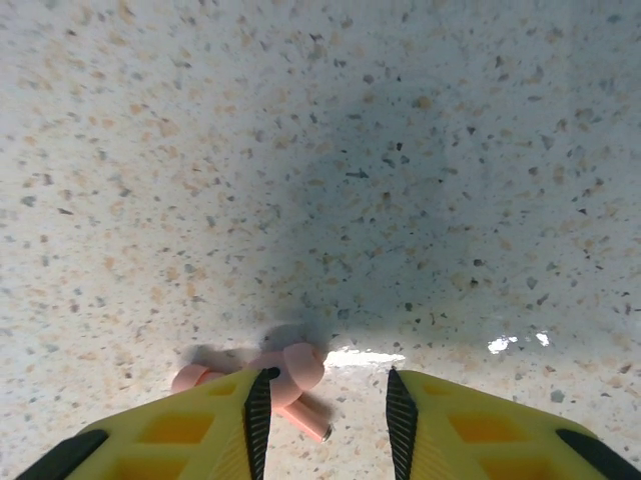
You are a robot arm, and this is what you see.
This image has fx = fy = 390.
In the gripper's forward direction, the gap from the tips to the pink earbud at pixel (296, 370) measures 1.1 centimetres.
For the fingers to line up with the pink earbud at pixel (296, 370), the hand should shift 0.8 centimetres to the left.
